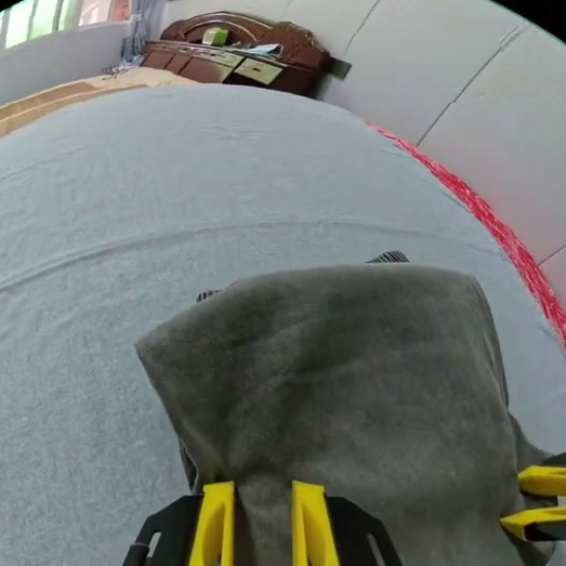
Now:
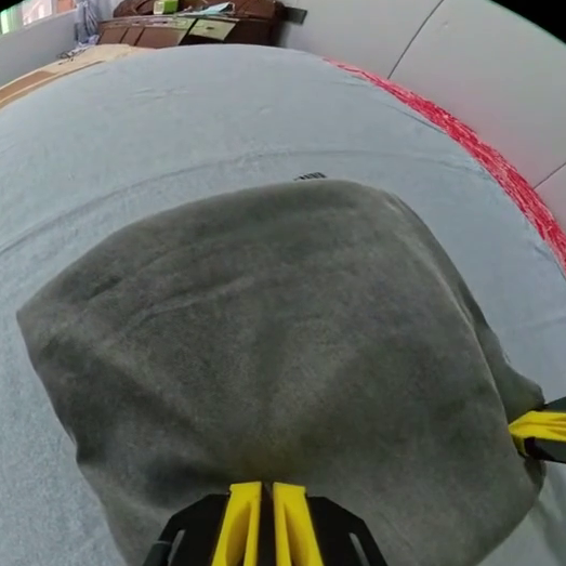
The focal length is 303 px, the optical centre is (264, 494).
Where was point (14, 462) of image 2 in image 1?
[93, 501]
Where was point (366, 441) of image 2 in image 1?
[436, 510]
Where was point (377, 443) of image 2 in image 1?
[443, 512]
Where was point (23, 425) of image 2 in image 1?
[107, 461]
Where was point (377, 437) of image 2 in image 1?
[443, 508]
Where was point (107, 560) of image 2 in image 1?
out of view
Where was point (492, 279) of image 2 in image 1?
[513, 364]
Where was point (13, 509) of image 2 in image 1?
[87, 553]
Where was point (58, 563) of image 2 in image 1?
out of view
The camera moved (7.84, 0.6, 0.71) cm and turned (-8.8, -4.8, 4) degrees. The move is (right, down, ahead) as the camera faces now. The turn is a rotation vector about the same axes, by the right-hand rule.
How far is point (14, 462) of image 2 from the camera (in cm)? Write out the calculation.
Same point in image 1: (93, 501)
Lens distortion: too large to triangulate
Depth by eye ≈ 15.8 cm
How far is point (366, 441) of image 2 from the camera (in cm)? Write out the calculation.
Same point in image 1: (436, 510)
Lens distortion: too large to triangulate
Depth by eye ≈ 18.3 cm
